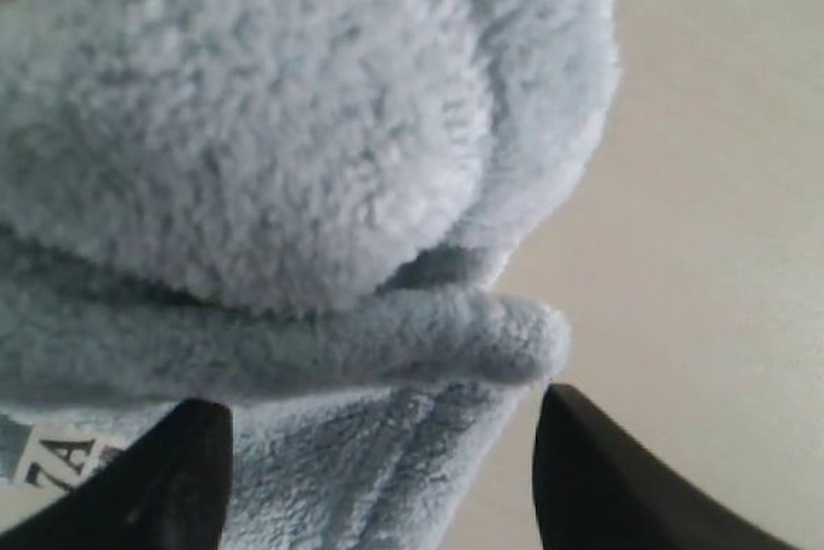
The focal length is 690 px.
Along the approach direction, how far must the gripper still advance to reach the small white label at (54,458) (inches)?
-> 0.8 in.
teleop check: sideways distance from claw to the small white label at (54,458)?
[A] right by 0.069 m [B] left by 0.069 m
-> B
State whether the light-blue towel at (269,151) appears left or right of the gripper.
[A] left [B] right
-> A
